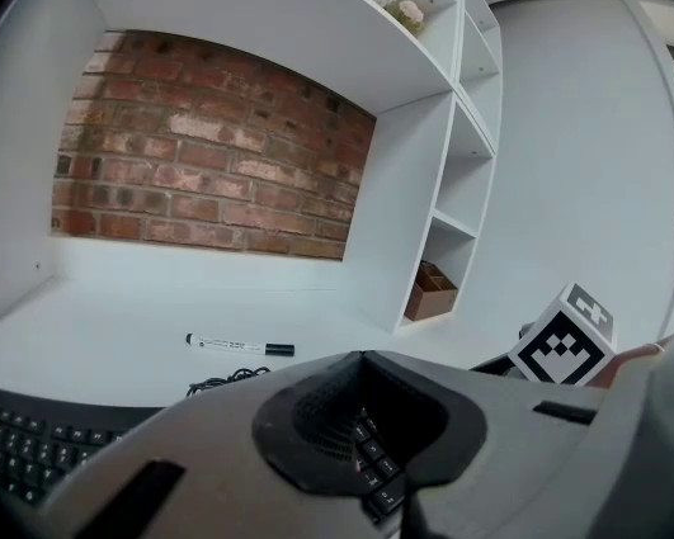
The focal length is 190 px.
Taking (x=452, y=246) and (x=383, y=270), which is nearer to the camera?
(x=383, y=270)

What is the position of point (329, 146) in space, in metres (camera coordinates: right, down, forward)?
(-0.027, -0.341, 0.476)

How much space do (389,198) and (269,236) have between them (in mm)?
311

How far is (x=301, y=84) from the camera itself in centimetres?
37.3

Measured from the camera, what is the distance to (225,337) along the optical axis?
0.257 metres

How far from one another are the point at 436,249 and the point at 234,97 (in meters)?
0.690

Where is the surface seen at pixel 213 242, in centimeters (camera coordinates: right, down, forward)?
(-29.5, -6.0, 42.1)

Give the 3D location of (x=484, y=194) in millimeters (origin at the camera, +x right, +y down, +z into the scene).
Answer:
(412, -210, 425)

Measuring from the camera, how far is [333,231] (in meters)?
0.575

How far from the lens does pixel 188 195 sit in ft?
1.178

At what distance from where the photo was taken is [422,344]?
0.343 meters

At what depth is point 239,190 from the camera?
0.412m

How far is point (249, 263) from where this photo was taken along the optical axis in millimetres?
411

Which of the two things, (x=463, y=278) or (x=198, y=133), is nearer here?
(x=198, y=133)

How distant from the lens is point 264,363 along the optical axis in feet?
0.761

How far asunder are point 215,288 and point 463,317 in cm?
66.4

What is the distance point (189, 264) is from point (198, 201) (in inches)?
5.71

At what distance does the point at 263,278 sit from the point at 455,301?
1.717ft

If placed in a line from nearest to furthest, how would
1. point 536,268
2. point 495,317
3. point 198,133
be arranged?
point 198,133, point 536,268, point 495,317

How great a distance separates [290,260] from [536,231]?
643 millimetres

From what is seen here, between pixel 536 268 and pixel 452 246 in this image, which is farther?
pixel 452 246

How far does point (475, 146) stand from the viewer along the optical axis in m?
0.378

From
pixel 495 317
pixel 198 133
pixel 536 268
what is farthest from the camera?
pixel 495 317
